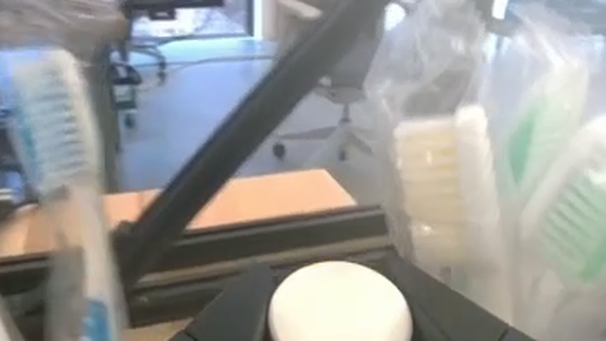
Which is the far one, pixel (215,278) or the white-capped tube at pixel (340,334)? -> Pixel (215,278)
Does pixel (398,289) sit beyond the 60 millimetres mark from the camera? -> Yes
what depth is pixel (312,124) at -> ~2936 millimetres
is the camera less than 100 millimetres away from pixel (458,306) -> Yes
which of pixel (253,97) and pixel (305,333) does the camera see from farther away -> Pixel (253,97)
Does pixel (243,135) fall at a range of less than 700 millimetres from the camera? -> Yes
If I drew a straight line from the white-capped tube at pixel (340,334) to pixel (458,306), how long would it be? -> ~19 millimetres
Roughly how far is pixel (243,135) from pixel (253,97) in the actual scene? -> ~22 millimetres
